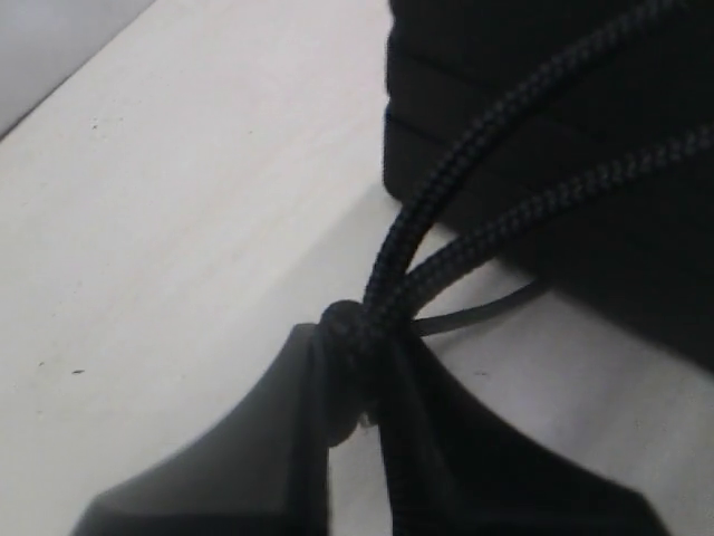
Input: How far away from the viewer does the surface at (343, 142) sit? No need to be exact.
Output: 31 cm
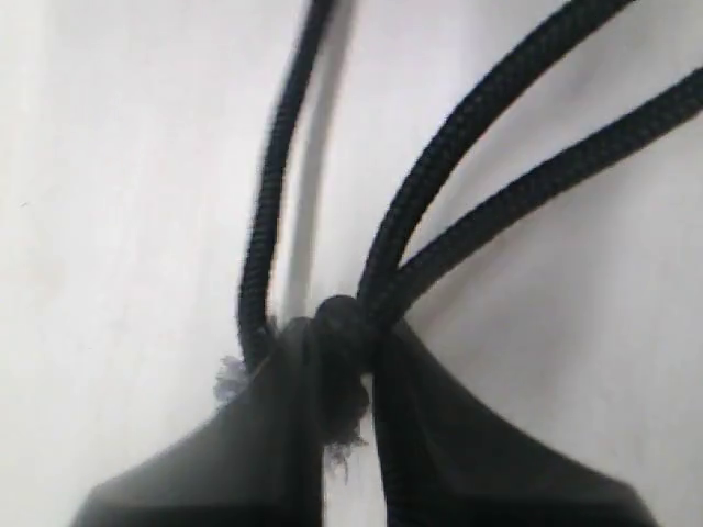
Input: How far away from the viewer does the surface at (38, 298) sit? No need to be exact.
Output: 20 cm
